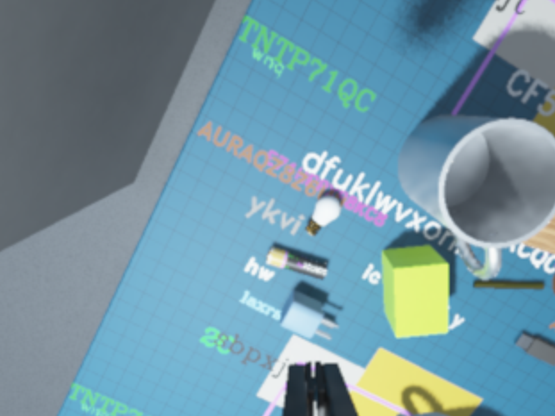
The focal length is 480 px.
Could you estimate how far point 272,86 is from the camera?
1.256 ft

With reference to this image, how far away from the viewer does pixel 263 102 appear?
1.264 feet

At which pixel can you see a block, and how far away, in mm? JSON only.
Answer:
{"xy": [414, 290], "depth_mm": 361}

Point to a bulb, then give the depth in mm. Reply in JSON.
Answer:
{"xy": [323, 213], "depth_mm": 382}

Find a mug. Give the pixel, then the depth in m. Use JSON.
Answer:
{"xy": [484, 181], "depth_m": 0.388}

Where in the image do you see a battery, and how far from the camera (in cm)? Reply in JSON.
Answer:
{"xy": [297, 263], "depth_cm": 39.6}

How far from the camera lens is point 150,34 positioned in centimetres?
91.6

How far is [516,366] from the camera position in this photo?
42.6 cm

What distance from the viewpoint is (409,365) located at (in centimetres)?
42.8

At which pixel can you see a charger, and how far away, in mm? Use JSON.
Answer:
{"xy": [304, 315], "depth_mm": 385}

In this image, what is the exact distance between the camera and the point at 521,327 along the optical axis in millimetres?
418

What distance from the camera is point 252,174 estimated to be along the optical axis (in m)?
0.396
